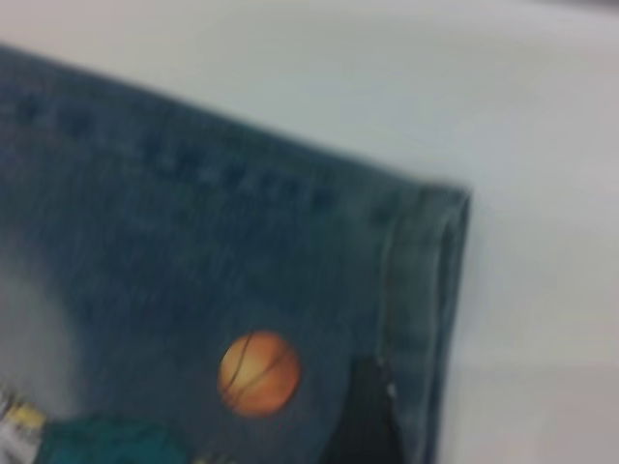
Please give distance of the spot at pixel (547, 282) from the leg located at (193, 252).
Around 140 mm.

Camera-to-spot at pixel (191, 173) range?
Around 256 mm.

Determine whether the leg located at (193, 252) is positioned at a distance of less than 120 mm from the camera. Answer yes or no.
No.

